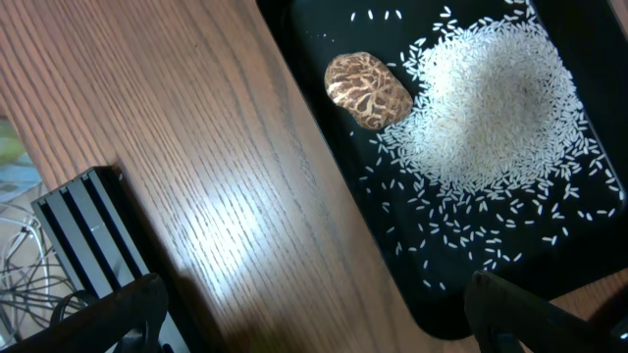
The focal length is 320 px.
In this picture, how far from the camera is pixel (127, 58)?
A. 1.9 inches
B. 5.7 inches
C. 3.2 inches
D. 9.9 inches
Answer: D.
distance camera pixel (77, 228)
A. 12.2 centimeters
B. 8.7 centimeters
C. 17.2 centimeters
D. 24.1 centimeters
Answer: D.
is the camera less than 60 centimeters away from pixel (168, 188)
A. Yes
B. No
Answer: A.
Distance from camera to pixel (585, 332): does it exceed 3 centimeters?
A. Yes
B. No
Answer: A.
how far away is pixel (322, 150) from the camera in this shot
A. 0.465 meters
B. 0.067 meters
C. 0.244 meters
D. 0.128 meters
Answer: C.
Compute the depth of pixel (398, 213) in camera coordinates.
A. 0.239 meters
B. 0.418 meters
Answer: A.
